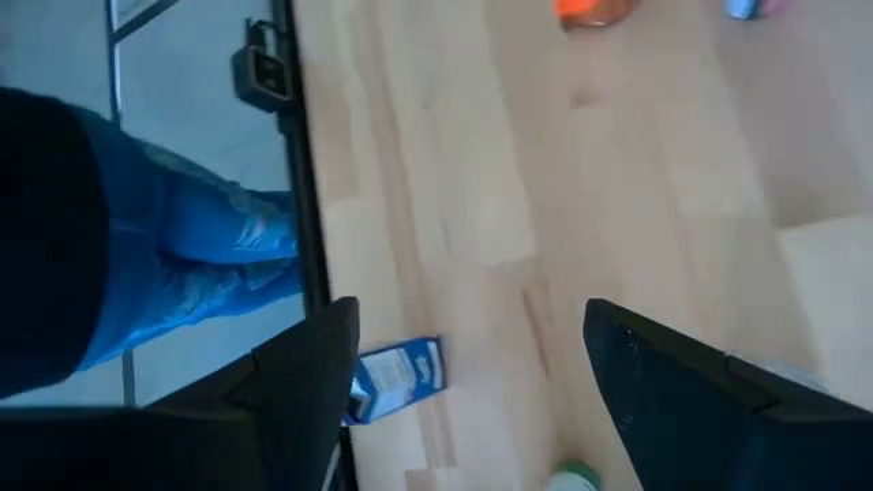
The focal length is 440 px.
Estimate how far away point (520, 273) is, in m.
0.326
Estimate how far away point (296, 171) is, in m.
0.424
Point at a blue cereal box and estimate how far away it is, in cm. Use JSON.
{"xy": [398, 370], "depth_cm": 26.8}
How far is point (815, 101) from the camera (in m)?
0.260
